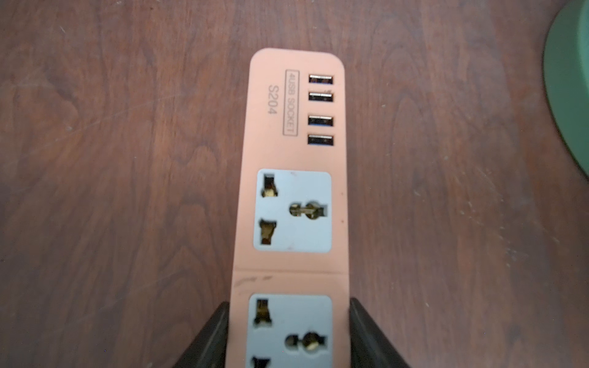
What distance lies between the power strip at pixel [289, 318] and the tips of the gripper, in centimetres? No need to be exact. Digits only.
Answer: 1
